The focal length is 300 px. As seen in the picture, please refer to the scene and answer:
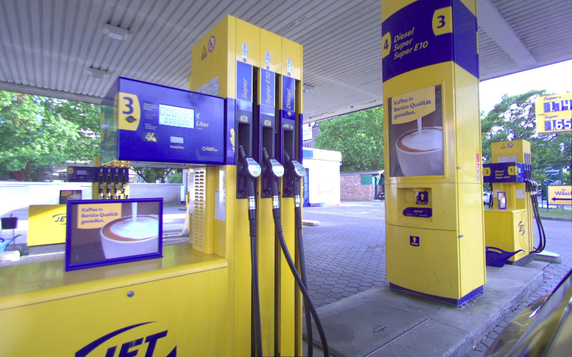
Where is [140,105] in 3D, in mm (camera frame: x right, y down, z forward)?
(-583, -277, 1214)

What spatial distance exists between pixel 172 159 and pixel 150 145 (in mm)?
253

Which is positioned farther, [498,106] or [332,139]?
[332,139]

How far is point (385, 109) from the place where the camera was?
12.7 ft

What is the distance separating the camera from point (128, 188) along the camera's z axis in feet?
24.5

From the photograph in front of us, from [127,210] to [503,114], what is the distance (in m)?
27.9

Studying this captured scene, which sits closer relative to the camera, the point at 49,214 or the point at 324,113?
the point at 49,214

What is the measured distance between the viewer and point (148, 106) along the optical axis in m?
1.40

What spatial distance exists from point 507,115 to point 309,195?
18761 millimetres

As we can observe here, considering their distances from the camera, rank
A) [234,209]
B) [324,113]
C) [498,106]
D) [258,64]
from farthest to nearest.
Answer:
[498,106] → [234,209] → [324,113] → [258,64]

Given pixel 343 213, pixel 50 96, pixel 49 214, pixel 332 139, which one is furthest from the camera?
pixel 332 139

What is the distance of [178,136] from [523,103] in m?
30.2

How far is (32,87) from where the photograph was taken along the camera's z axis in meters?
10.1

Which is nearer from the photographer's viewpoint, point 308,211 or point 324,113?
point 324,113

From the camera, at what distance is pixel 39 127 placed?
95.6 ft

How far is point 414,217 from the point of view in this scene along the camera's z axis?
15.5m

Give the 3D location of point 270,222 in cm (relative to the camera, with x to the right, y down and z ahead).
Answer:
(-42, 163, 1048)

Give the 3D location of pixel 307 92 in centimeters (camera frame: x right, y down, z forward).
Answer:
(17, -53, 198)

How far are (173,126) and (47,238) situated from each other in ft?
23.4

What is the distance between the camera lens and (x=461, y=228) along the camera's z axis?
11205 mm

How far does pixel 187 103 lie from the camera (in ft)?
4.94

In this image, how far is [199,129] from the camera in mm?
1560

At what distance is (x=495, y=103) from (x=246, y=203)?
2145 cm
